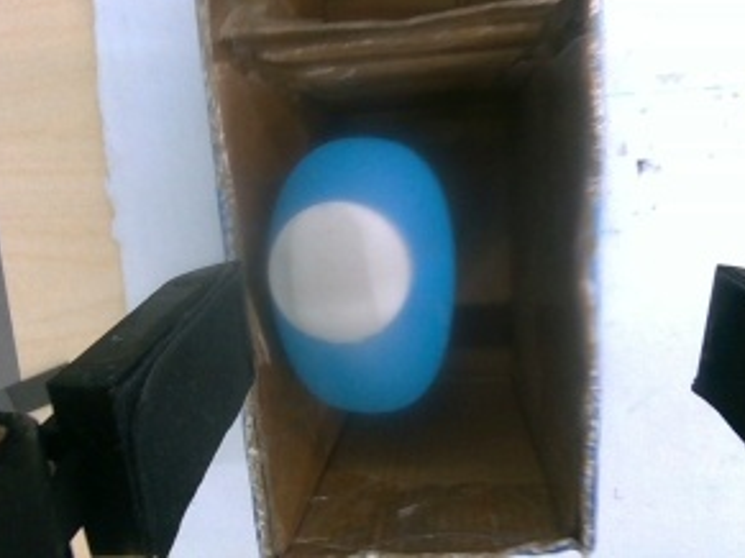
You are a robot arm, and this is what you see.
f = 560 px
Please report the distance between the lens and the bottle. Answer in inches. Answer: 4.9 in
